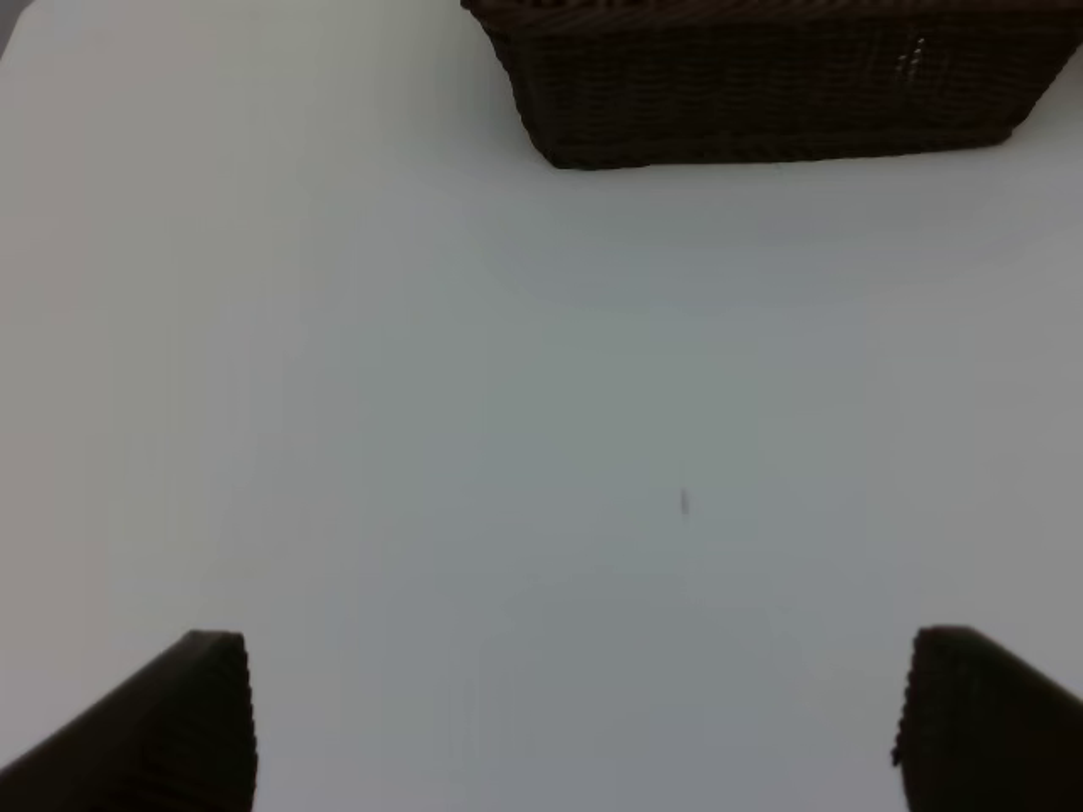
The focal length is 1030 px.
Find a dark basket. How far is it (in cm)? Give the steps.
Position in the image: (762, 85)
Opposite edges: (511, 85), (1050, 85)
Size in pixels = 1050 − 511 = 539 px
True size ≈ 23.3 cm
Distance from the camera = focal length × true size / size in pixels = 1030 × 23.3 / 539 = 44.5 cm
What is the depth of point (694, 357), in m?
0.429
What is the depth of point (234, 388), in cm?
42.1
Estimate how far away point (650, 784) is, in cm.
32.7
